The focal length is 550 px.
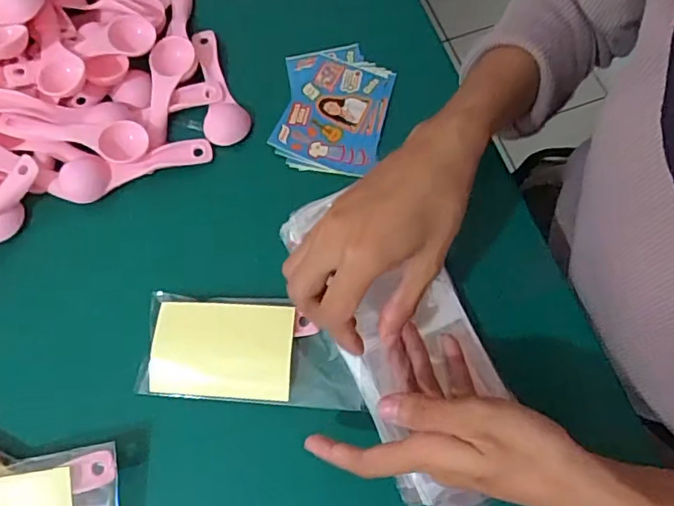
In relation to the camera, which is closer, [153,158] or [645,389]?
[645,389]

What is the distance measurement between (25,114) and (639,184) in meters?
0.412

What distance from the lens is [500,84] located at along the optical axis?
1.056ft

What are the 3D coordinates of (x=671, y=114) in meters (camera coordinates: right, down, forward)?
(0.121, -0.050, 0.199)

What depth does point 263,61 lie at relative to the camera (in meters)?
0.452

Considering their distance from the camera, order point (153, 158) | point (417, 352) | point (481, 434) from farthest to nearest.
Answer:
point (153, 158)
point (417, 352)
point (481, 434)

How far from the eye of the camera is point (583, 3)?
346 mm

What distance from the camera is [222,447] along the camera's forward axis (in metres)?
0.353

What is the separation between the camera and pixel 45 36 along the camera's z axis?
0.446 metres

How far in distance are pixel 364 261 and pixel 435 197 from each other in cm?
4.8

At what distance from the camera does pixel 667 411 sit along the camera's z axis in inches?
13.15

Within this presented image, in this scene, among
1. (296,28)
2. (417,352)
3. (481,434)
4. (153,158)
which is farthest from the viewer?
(296,28)

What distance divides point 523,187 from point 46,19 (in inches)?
16.84

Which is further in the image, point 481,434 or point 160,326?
point 160,326

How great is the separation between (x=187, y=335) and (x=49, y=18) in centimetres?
29.2

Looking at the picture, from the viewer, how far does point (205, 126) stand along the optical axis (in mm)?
423

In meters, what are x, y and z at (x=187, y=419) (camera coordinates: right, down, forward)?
(-0.096, 0.107, 0.356)

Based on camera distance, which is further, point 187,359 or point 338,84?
point 338,84

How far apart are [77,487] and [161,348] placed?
0.092m

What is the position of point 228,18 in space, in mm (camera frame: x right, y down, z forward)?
(-91, -196, 460)

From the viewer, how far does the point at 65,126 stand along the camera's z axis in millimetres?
409

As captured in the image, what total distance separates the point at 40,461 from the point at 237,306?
145 mm

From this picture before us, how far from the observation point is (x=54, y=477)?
32.8 cm
